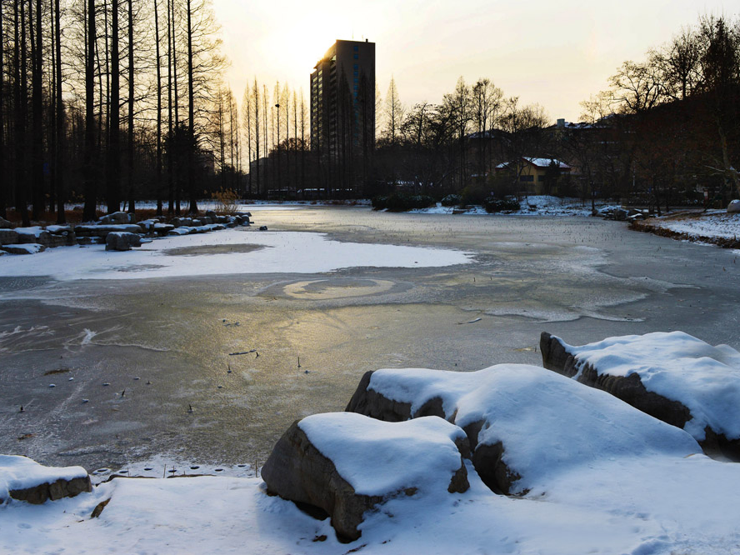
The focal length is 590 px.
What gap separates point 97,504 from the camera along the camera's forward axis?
3031 mm

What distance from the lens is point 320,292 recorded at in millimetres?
10227

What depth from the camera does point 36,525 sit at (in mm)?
2736

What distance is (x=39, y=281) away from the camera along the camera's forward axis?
461 inches

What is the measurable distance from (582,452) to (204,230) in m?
24.8

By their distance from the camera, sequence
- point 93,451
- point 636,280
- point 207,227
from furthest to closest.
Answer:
point 207,227, point 636,280, point 93,451

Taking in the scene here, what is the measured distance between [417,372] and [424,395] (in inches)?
12.6

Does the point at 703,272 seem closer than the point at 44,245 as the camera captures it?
Yes

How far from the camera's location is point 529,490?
9.43 ft

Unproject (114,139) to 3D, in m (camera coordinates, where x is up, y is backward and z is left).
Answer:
(5.87, -25.54, 10.86)

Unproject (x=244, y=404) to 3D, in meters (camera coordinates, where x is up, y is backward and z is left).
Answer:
(-1.06, -4.96, 1.04)

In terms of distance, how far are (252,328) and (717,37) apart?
32164mm

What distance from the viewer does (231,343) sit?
274 inches

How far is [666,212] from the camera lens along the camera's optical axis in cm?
3733

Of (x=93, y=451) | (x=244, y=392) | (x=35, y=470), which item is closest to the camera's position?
(x=35, y=470)

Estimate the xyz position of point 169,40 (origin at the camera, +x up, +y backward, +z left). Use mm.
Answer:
(13844, -34956, 11692)

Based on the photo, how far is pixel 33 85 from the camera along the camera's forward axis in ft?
79.3

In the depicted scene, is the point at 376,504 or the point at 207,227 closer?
the point at 376,504

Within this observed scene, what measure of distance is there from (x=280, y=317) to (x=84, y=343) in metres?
2.47

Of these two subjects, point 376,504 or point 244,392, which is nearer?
point 376,504

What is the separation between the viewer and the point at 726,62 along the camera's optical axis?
92.0 ft

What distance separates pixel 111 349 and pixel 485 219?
114 feet

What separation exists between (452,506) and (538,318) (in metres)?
5.80
